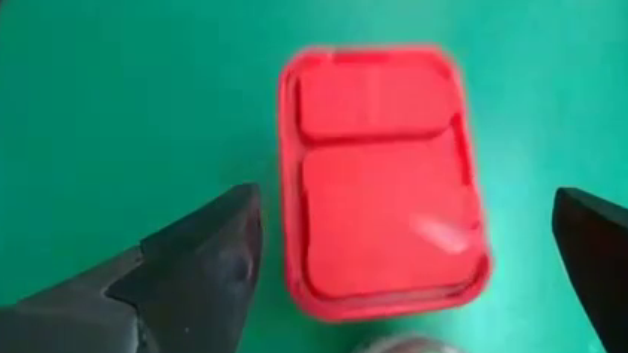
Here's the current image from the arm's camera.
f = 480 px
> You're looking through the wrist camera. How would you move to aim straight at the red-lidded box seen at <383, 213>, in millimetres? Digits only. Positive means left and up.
(8, 0)
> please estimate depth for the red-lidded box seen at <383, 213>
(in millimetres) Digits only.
106
